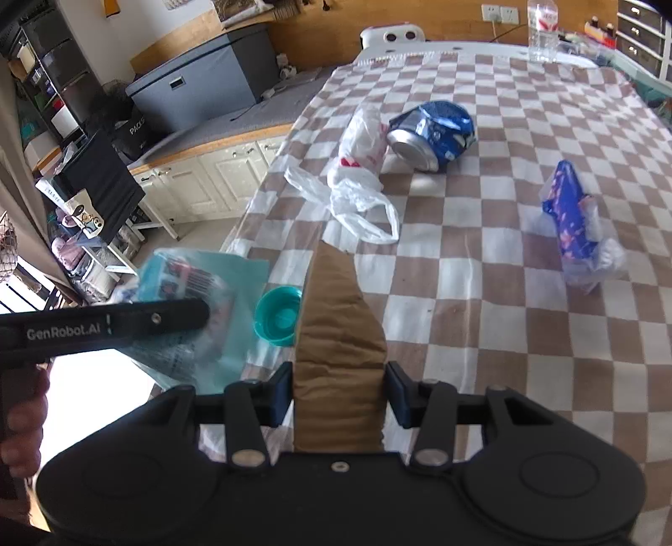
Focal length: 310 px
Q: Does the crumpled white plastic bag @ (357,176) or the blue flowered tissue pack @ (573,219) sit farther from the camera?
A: the crumpled white plastic bag
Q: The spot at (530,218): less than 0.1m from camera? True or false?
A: false
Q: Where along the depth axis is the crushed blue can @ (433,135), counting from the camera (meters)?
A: approximately 0.280m
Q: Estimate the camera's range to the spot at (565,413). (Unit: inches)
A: approximately 6.2in
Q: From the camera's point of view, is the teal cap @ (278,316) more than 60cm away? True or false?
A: false
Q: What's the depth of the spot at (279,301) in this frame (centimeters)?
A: approximately 25.1cm
